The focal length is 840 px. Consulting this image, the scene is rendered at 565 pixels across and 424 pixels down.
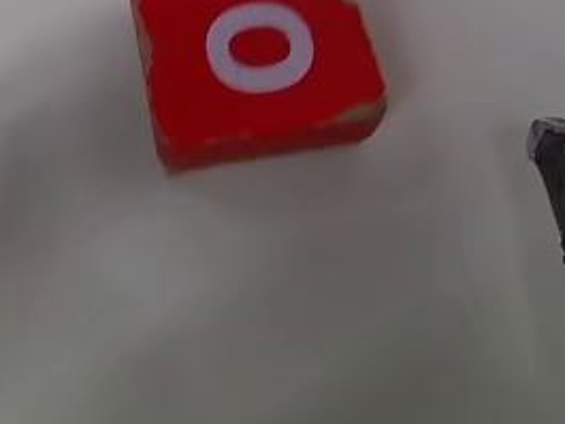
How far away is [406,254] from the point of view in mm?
111

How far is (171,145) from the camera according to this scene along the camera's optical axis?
0.10 metres

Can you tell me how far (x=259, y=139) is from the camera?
4.14 inches

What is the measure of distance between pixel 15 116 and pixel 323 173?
4.3cm

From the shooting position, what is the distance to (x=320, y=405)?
104mm

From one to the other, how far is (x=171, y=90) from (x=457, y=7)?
0.152ft

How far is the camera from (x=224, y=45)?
106 mm

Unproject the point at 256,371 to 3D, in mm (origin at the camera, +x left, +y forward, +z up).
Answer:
(3, 105, -19)

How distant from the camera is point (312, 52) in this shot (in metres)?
0.11

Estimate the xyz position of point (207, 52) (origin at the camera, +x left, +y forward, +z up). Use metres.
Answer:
(0.009, 0.106, 0.020)

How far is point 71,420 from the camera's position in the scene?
100 millimetres

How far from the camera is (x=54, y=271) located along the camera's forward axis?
10.6 cm

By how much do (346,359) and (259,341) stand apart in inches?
0.42

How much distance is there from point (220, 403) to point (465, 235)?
0.123 feet

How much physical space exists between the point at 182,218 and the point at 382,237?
0.03 metres

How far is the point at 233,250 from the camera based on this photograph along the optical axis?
0.11 meters

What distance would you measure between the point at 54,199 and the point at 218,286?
2.4cm

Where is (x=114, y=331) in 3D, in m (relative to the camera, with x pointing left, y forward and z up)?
(0.021, 0.104, -0.015)
